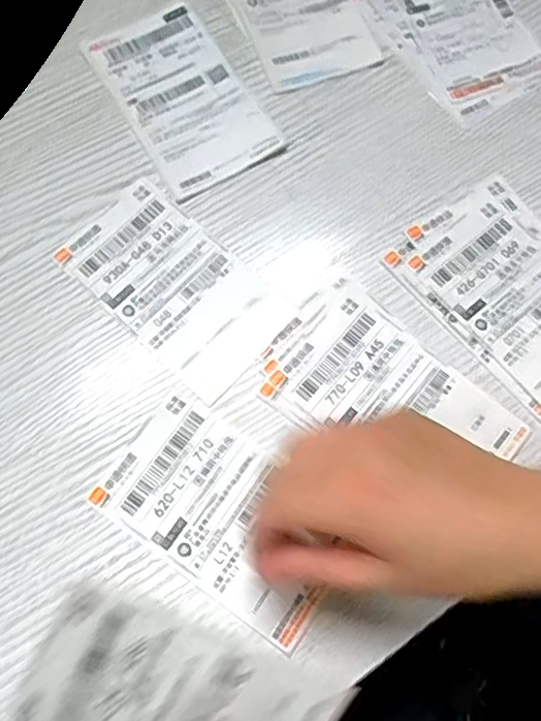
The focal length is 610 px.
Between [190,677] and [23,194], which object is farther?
[23,194]

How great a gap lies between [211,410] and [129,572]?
0.092 metres

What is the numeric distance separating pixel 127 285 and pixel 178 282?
0.029 m

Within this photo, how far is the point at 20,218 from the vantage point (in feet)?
1.188

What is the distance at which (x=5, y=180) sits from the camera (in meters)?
0.369

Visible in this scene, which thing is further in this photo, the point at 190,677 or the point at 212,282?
the point at 212,282

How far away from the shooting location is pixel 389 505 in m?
0.228

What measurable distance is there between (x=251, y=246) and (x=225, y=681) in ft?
0.753

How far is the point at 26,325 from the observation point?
34.4 centimetres

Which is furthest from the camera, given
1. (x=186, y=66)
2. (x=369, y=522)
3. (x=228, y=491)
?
(x=186, y=66)

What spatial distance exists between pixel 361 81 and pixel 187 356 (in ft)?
0.709

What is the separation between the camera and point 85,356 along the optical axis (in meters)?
0.340

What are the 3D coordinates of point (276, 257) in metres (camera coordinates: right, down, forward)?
(0.003, -0.061, 0.361)

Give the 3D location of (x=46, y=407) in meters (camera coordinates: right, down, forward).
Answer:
(-0.122, 0.026, 0.332)

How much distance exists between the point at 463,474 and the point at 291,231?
18.7 cm

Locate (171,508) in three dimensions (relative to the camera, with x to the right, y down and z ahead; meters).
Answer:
(-0.052, 0.078, 0.319)

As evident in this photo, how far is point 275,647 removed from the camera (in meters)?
0.300

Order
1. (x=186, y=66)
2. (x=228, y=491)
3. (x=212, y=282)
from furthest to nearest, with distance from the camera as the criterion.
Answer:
1. (x=186, y=66)
2. (x=212, y=282)
3. (x=228, y=491)

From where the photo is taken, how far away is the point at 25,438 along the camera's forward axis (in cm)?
32.7

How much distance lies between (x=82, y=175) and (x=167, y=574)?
239mm

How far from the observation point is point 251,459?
32.7cm

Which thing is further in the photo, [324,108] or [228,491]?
[324,108]

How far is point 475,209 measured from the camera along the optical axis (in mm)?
373
